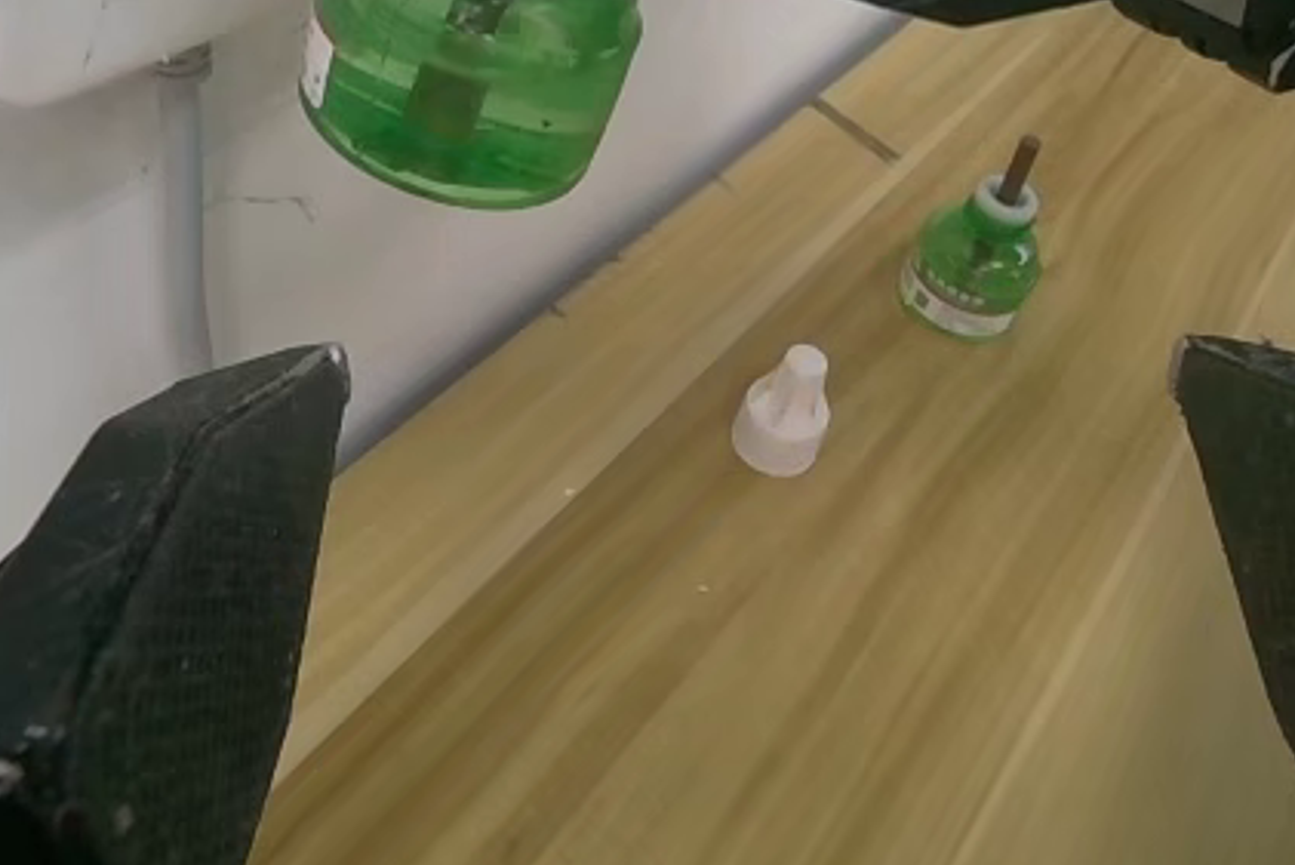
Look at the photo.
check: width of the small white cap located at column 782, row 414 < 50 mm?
Yes
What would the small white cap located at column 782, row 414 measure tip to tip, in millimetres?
It's about 41 mm long.
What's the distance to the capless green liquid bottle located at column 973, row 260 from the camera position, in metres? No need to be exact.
About 0.39 m.
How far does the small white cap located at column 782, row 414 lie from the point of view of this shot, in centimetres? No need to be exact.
34 cm or so.
